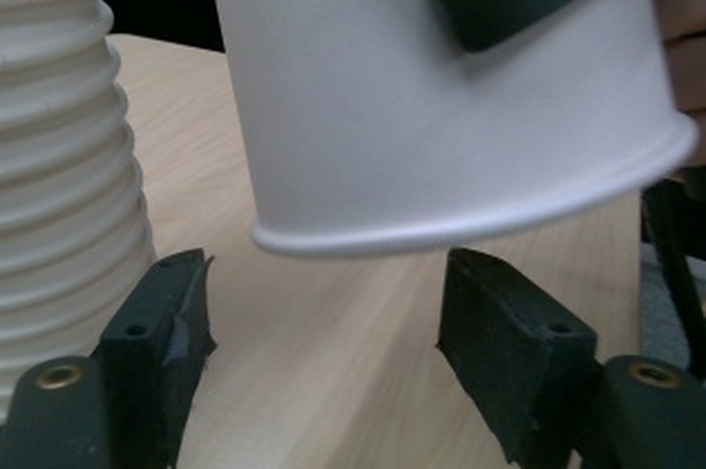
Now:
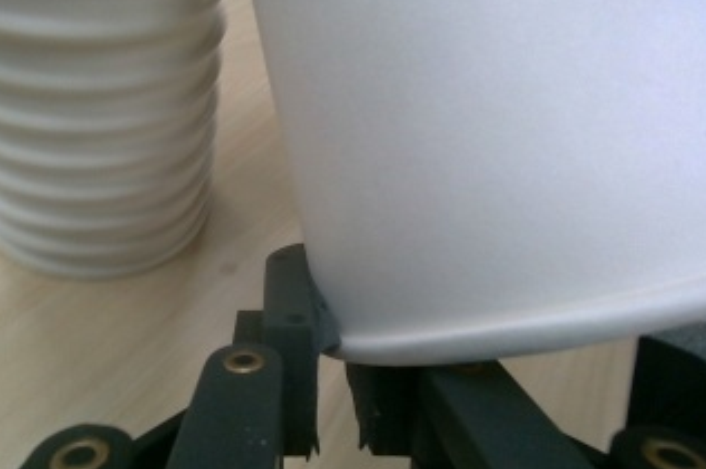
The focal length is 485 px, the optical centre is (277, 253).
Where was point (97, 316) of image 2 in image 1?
hidden
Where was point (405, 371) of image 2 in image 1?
on the gripper
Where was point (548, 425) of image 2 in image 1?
on the gripper
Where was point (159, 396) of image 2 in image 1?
out of view
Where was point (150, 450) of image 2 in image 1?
on the gripper
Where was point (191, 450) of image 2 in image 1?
on the gripper
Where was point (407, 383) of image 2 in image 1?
on the gripper
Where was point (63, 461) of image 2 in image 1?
on the gripper
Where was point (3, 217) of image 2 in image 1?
out of view
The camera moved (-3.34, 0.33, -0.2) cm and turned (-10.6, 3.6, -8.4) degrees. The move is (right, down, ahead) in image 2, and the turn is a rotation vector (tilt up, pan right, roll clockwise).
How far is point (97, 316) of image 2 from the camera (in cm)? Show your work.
Match in image 1: hidden, so can't triangulate
Depth by eye ≈ 16.3 cm
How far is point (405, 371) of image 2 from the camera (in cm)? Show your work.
Match in image 1: it moves with the camera, so can't triangulate
Depth by eye ≈ 7.8 cm
